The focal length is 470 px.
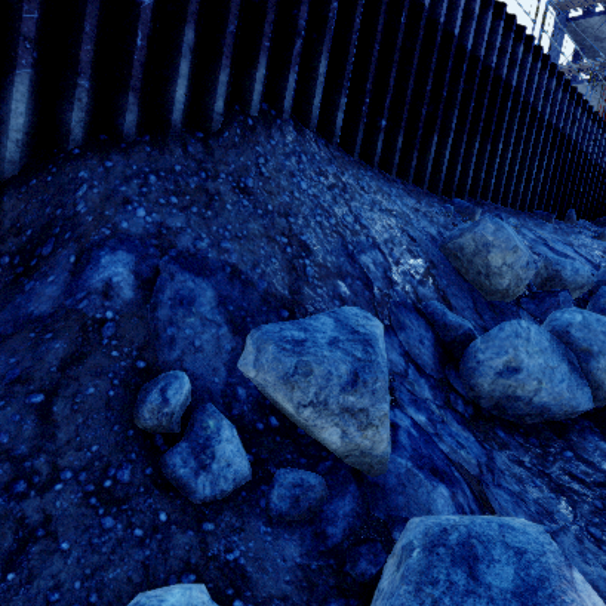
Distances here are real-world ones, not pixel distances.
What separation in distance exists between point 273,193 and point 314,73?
2283mm

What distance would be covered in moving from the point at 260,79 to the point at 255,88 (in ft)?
0.42

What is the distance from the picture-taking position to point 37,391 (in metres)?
2.97

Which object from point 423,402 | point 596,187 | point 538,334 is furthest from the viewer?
point 596,187

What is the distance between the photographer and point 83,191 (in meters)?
4.25

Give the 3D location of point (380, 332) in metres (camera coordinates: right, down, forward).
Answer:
(0.56, 0.21, 3.44)

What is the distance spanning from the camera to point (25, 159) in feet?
14.2

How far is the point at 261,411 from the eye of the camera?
341 cm

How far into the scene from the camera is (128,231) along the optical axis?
4.10 metres

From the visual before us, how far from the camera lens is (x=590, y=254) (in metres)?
10.3

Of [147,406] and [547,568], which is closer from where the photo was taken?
[547,568]

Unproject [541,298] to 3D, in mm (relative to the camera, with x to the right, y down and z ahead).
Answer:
(3531, -75, 7041)

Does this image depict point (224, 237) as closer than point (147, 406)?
No

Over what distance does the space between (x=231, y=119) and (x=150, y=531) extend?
4.61 meters

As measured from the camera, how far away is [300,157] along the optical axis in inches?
231

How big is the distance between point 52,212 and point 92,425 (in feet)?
7.19

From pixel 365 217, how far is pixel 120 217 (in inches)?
115

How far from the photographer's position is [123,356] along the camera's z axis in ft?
10.9

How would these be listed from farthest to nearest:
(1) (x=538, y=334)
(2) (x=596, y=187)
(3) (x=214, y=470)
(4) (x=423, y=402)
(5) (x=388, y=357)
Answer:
1. (2) (x=596, y=187)
2. (1) (x=538, y=334)
3. (5) (x=388, y=357)
4. (4) (x=423, y=402)
5. (3) (x=214, y=470)

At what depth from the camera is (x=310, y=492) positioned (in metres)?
2.87

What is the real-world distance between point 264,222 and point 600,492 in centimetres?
380

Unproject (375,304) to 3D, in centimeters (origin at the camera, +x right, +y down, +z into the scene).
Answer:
(74, 1, 487)
